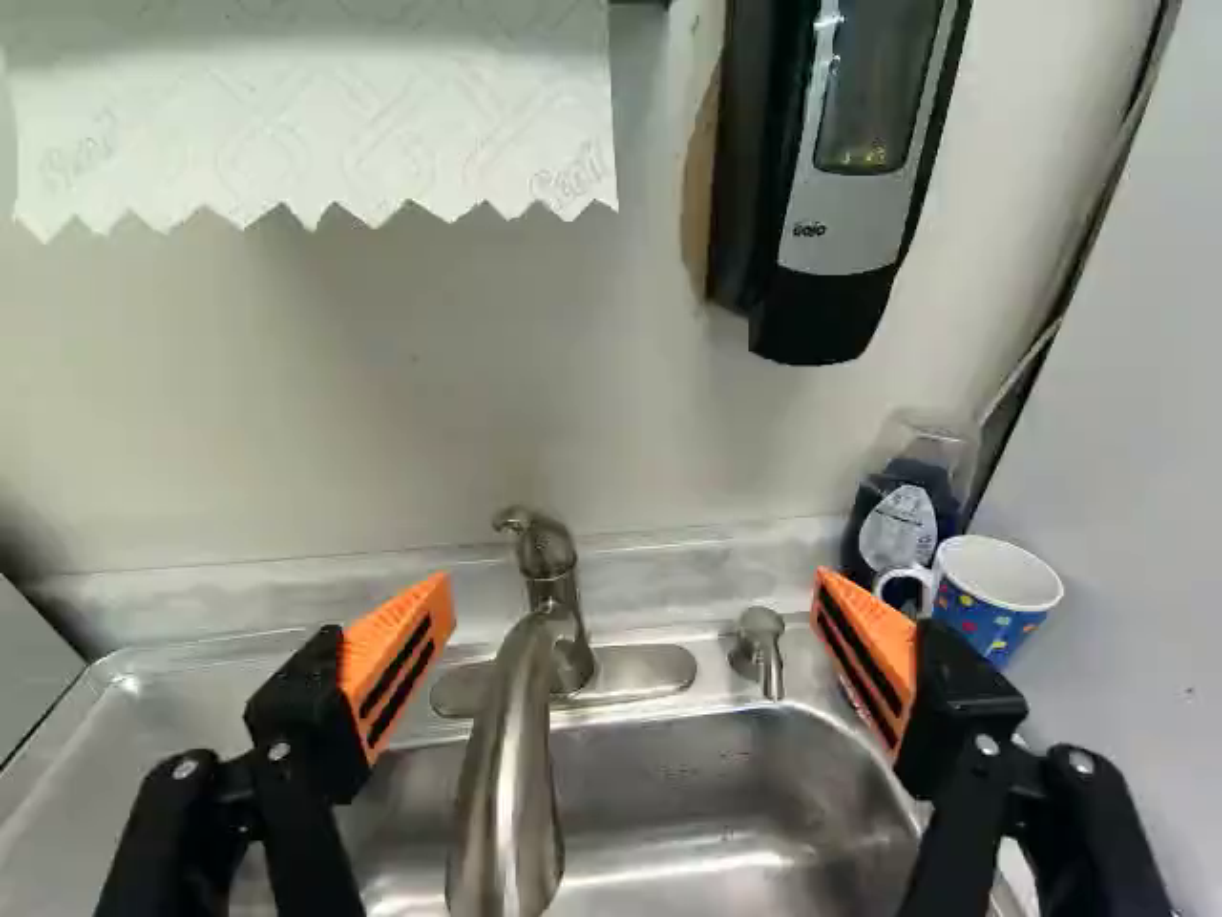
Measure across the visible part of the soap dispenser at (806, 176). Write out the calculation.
Real size ≈ 13.1 cm
Edge pixels: (714, 170), (926, 185)
Apparent size = √((926 - 714)² + (185 - 170)²) = 213 px
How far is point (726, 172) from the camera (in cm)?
30.6
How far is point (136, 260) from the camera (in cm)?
31.8
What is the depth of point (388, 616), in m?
0.144
